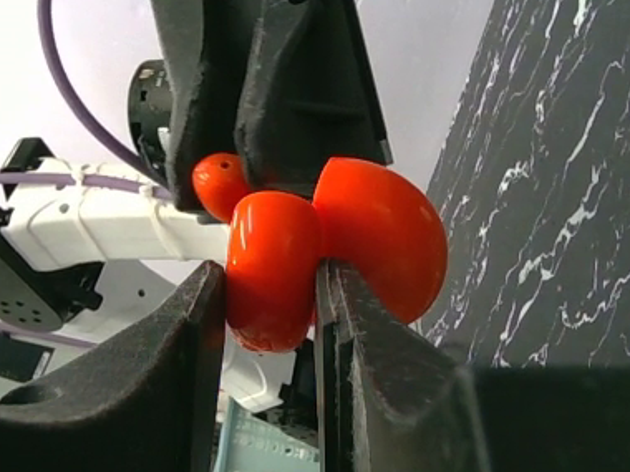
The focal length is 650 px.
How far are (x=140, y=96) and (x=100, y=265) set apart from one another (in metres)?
0.211

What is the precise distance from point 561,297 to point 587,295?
0.031m

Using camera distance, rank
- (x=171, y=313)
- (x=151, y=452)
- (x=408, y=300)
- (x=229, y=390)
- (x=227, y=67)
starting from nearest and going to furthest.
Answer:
(x=151, y=452) < (x=171, y=313) < (x=408, y=300) < (x=227, y=67) < (x=229, y=390)

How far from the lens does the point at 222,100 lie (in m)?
0.193

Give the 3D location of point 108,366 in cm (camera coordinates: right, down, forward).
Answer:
(-2.6, 1.7, 8.4)

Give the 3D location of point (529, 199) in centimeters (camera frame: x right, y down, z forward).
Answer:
(15.6, -2.7, 47.4)

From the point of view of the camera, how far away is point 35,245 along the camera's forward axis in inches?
16.70

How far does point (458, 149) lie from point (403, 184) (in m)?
0.580

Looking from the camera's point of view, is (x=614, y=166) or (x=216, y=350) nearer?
(x=216, y=350)

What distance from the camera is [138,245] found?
0.414 m

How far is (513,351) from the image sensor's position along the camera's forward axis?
441 millimetres

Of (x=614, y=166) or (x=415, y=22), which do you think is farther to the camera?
(x=415, y=22)

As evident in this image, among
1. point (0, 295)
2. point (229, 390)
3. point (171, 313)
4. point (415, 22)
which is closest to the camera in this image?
point (171, 313)

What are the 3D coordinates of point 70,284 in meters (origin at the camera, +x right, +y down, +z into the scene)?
(-0.177, 0.034, 0.471)

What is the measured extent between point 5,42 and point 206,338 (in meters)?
0.809

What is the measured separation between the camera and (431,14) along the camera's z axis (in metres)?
0.734

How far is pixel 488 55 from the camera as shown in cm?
66.8

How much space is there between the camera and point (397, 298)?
0.148 metres

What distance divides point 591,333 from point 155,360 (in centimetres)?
31.2

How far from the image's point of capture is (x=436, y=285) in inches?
5.95

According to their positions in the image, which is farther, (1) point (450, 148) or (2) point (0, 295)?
(1) point (450, 148)

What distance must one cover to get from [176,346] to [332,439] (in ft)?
0.105

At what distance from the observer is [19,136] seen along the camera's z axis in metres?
0.848
